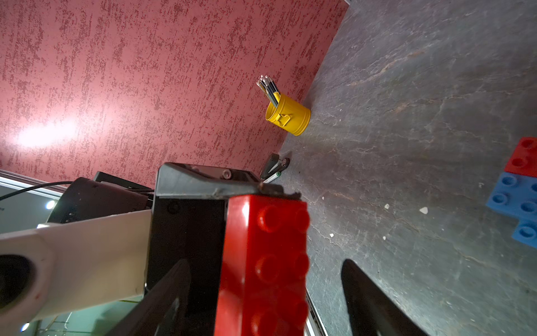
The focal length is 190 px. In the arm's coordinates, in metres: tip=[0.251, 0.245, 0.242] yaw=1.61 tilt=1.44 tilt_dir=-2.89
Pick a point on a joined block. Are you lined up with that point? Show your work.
Joined block: at (261, 307)
Going straight down, the gripper lands at: (483, 331)
Error right in the picture ≈ 0.019 m (measured parallel to the ground, though from here the point appears left of the landing spot)
Error up in the picture ≈ -0.020 m (measured parallel to the ground, though from here the point appears above the landing spot)
Picture right, in the arm's axes = (cos(yaw), sin(yaw)) = (cos(1.61), sin(1.61)) = (-0.039, 0.999)
Picture up, in the arm's axes = (-sin(yaw), cos(yaw)) = (-0.999, -0.039)
Move = error right * picture right + error up * picture up = 0.019 * (-0.039, 0.999) + (-0.020) * (-0.999, -0.039) = (0.019, 0.020) m
Goal = tip + move = (0.251, 0.245) + (0.019, 0.020) = (0.270, 0.265) m
Length of the move = sqrt(0.019^2 + 0.020^2) = 0.028 m
Lined up (within 0.02 m)? 0.028 >= 0.02, so no
